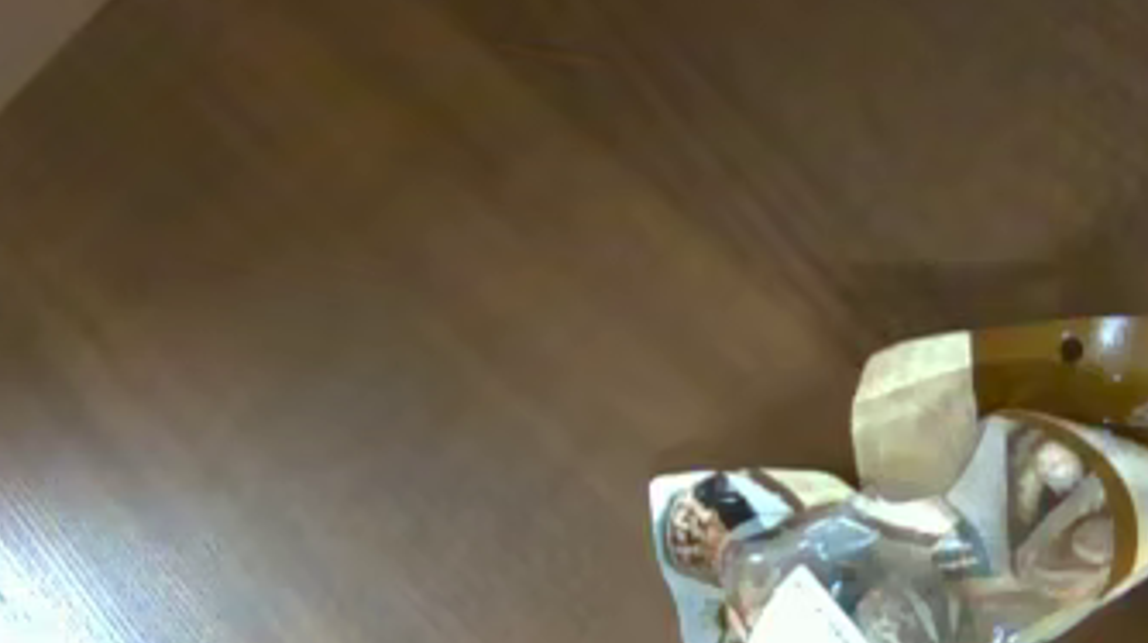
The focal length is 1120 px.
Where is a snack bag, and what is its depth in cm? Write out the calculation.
Pixel: (1070, 438)
Edges: (897, 348), (1058, 633)
Apparent span = sqrt((1058 - 897)**2 + (633 - 348)**2) = 327 px
Physical span ~ 10.4 cm
Distance = focal length * physical span / apparent span = 1120 * 10.4 / 327 = 35.6 cm
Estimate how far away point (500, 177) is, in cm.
44.5
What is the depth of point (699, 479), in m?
0.40
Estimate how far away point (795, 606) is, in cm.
33.9
